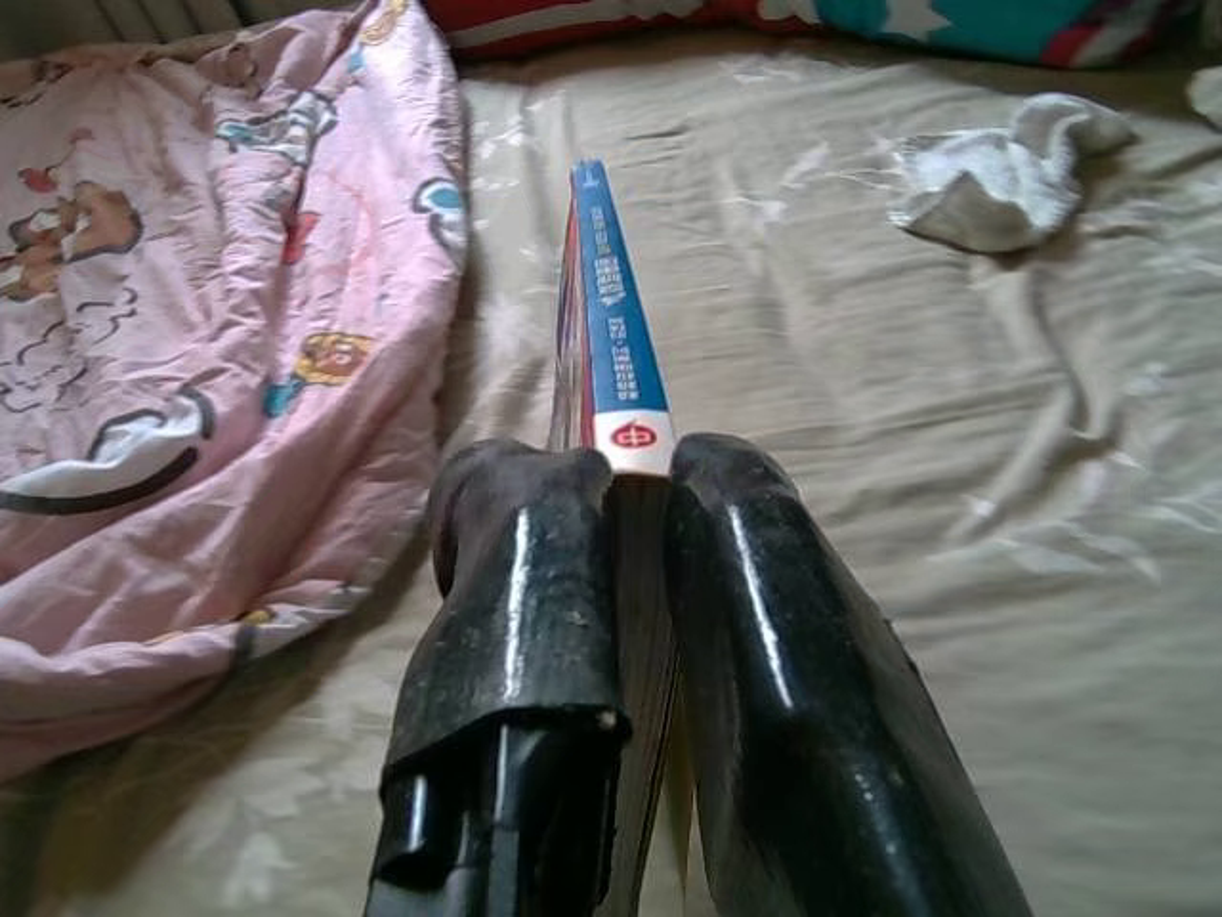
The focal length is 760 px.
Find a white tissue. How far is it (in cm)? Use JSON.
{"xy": [995, 190], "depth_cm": 56.0}
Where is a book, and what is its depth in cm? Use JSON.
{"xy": [608, 405], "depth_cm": 11.1}
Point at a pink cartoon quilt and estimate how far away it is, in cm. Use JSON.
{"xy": [235, 237], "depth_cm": 66.9}
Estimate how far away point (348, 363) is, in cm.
55.6
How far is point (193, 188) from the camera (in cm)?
79.0
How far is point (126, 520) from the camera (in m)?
0.430
